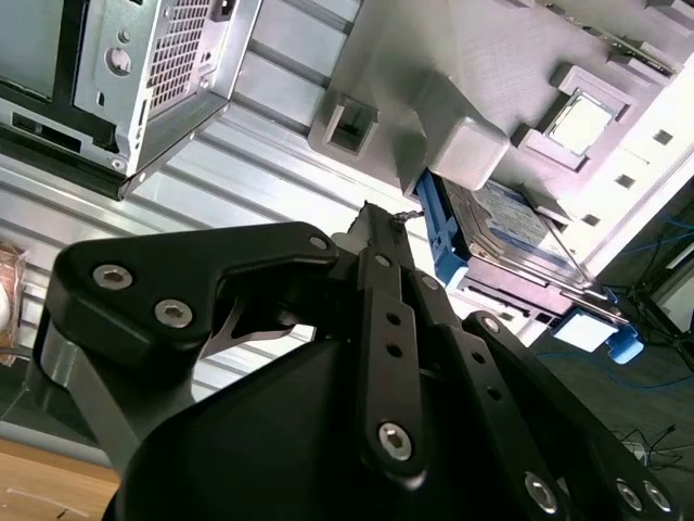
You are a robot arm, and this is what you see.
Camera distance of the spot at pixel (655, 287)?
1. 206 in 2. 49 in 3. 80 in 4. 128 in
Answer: 2. 49 in
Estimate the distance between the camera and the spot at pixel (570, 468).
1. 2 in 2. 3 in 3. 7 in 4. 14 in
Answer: 2. 3 in
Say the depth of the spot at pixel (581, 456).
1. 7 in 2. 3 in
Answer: 2. 3 in
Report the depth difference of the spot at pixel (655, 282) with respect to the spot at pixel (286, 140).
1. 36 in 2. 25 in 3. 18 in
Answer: 1. 36 in
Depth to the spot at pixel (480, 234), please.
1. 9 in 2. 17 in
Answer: 1. 9 in
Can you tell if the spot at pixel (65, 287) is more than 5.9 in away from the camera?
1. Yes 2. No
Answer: 2. No
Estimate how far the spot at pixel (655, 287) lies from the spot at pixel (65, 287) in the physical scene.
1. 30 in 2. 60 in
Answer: 2. 60 in
